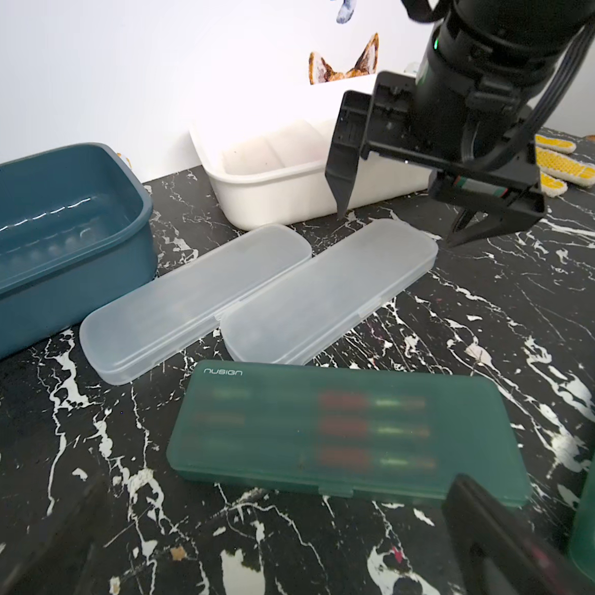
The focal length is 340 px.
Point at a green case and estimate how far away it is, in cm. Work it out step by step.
Position in the image: (373, 434)
Endpoints: (176, 423), (517, 444)
Span in pixels = sqrt((517 - 176)^2 + (444 - 423)^2) = 342 px
True span ≈ 19.5 cm
Distance = focal length * true span / span in pixels = 340 * 19.5 / 342 = 19.4 cm
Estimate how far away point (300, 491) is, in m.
0.198
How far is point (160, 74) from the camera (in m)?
0.478
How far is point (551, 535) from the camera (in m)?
0.179
